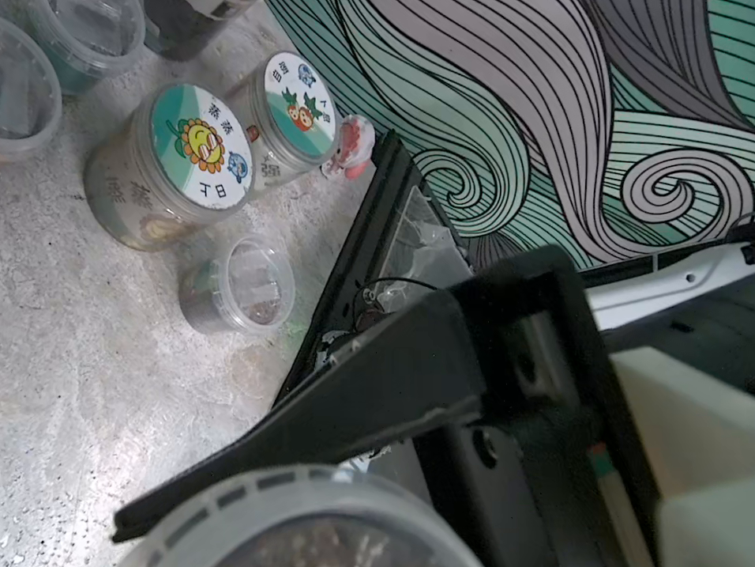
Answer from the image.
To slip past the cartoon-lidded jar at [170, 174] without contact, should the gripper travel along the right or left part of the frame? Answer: right
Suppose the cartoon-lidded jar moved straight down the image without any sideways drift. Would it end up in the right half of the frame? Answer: no
